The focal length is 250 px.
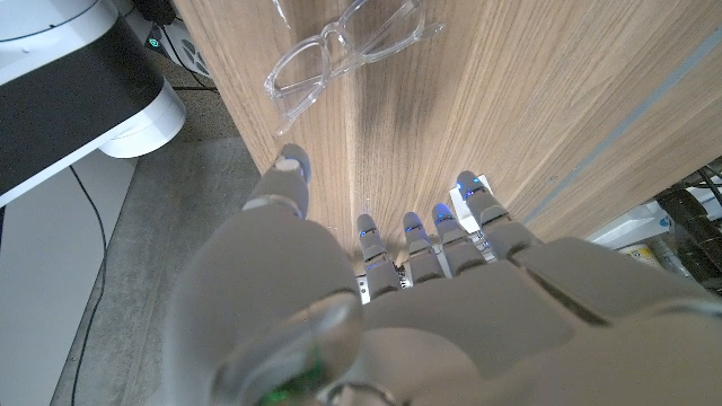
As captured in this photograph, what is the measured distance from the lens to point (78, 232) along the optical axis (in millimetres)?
922

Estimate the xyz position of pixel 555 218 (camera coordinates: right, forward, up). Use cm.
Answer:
(41.3, 53.4, -0.5)

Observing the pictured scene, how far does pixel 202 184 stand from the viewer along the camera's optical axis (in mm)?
1194

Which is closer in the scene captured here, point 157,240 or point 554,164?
point 554,164

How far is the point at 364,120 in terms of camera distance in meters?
0.259

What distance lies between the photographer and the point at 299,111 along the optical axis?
0.240 metres

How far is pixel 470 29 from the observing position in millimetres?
202

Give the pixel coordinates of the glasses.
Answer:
(337, 47)

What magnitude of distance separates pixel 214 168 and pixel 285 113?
3.945ft

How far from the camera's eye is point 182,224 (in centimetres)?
109.4

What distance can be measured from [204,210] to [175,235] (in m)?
0.145

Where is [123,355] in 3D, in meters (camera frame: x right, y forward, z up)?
(-0.825, 0.864, -0.446)

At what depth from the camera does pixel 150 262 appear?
101.6 cm

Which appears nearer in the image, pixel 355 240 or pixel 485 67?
pixel 485 67

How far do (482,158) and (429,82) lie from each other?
0.485 ft

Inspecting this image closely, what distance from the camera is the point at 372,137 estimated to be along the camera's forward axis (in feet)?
0.918

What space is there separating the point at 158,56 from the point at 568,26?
1.240m

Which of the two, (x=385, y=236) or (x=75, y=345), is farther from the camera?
(x=75, y=345)
